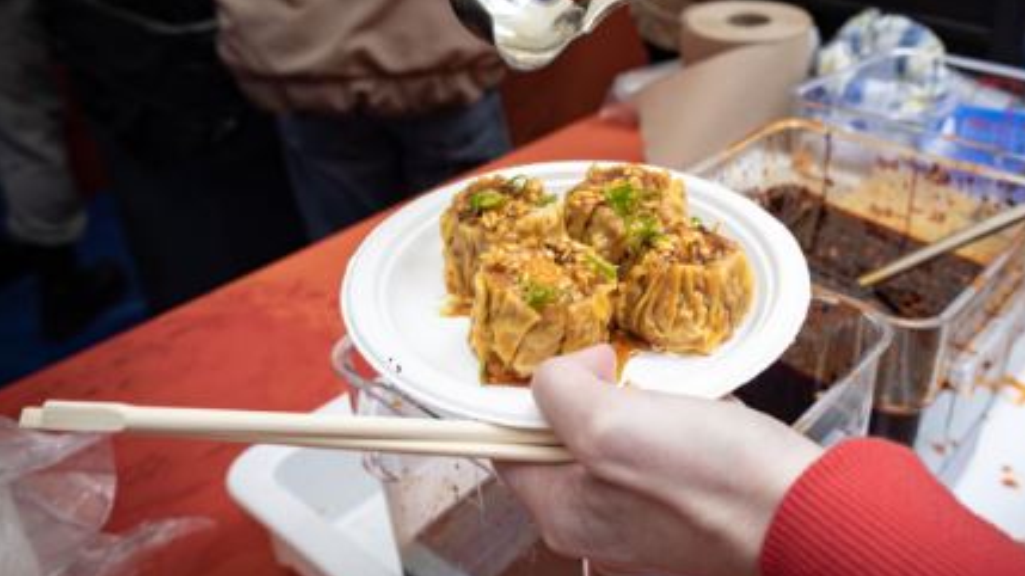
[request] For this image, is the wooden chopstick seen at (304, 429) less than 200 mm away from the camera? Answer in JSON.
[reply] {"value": false}
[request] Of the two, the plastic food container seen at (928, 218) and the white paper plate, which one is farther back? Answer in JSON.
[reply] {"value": "plastic food container"}
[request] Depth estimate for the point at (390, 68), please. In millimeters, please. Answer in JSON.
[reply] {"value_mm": 829}
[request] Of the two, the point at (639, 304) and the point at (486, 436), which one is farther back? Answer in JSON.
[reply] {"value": "point at (639, 304)"}
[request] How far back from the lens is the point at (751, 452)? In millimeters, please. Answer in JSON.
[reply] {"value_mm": 322}
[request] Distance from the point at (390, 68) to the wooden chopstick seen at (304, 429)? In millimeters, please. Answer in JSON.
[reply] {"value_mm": 533}
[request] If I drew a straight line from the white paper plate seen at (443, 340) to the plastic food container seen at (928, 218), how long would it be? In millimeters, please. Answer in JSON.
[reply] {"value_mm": 289}
